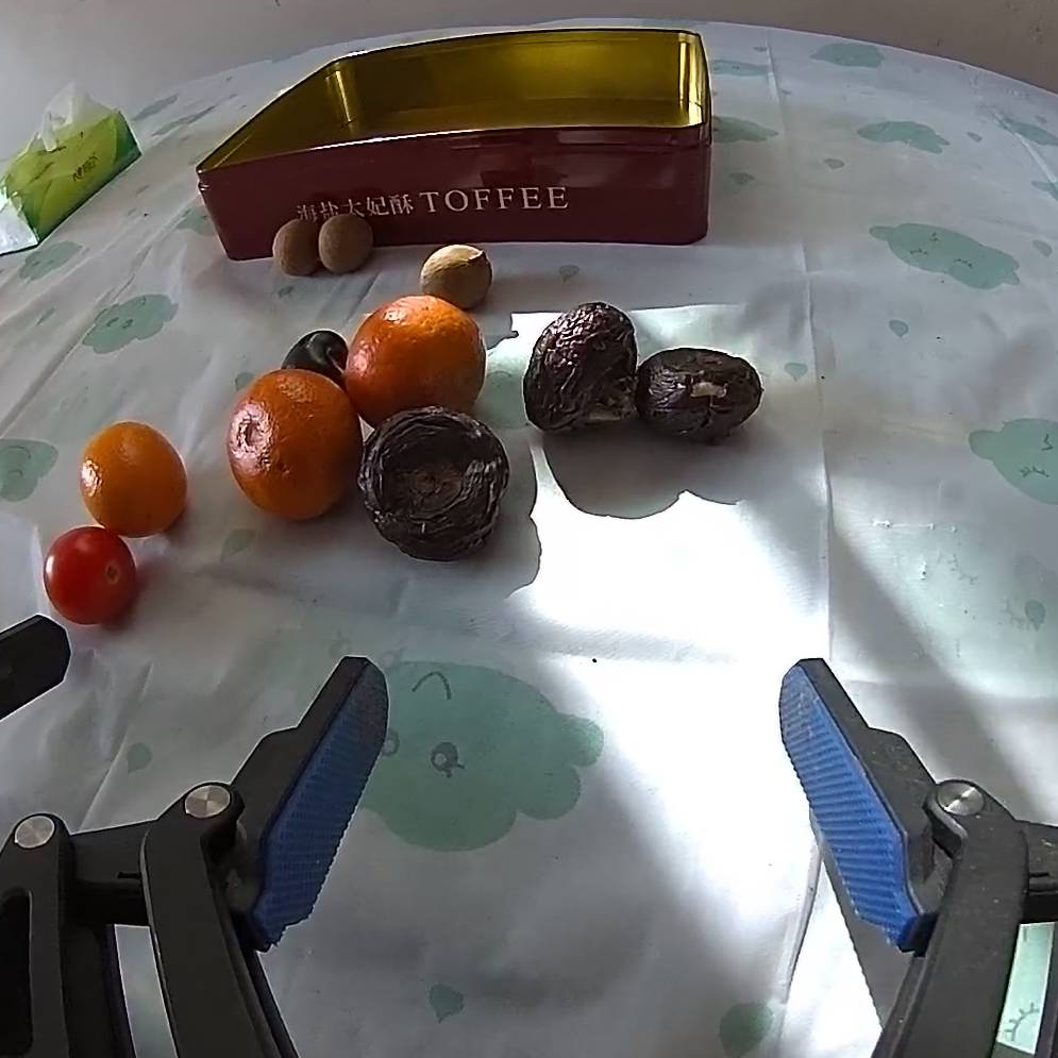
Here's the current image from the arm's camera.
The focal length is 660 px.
Input: To tow the green tissue pack closer to the centre of the photo, which side of it should the rope be tied to, left or right?
Output: right
Input: Once the image is turned upside down by a half-turn rotation, is the green tissue pack on the right or left of the wrinkled passion fruit near x=577, y=381?
Output: right
Input: In a camera frame with z pointing forward, is the z-offset from the green tissue pack to the wrinkled passion fruit near x=577, y=381 positive or negative?
Output: negative
